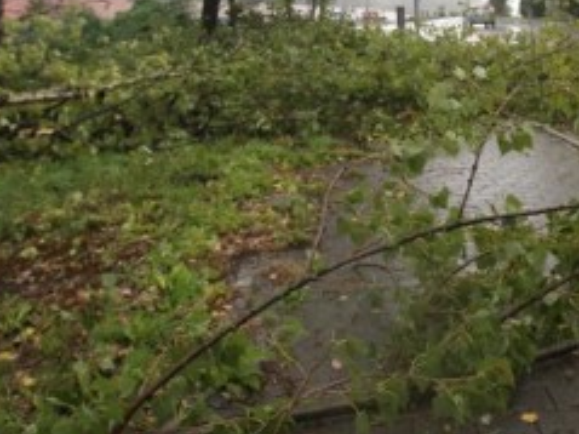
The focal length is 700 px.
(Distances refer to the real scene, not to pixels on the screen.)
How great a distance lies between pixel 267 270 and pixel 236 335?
1405mm

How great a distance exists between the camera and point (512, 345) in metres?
2.88

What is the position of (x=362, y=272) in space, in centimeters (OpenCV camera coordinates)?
(46, 34, 427)

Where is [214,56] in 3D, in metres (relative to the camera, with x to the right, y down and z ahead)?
(-0.89, -2.04, 9.06)

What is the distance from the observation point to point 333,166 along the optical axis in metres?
7.13

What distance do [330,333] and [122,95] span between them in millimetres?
4963

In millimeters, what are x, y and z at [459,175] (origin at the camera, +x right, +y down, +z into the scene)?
(1684, -406, 6664)

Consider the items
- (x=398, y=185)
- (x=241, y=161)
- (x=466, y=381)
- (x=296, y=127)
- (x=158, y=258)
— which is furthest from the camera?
(x=296, y=127)

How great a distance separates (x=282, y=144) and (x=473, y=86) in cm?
438

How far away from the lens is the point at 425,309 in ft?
10.3

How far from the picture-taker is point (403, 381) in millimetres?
2601

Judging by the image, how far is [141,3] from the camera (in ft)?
58.4

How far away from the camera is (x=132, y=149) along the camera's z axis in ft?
26.0

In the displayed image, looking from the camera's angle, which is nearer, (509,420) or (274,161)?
(509,420)

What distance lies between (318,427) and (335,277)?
1.46 meters

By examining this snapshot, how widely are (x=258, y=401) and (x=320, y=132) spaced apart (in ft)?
17.7

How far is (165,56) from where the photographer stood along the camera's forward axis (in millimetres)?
8707

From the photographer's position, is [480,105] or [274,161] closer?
[480,105]

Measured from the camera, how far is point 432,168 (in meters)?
7.06

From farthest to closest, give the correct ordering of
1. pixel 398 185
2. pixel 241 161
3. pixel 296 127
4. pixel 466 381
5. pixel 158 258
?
pixel 296 127 → pixel 241 161 → pixel 158 258 → pixel 398 185 → pixel 466 381

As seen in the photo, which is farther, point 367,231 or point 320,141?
point 320,141

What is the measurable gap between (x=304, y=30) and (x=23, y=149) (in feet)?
20.9

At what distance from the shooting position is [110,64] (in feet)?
29.8
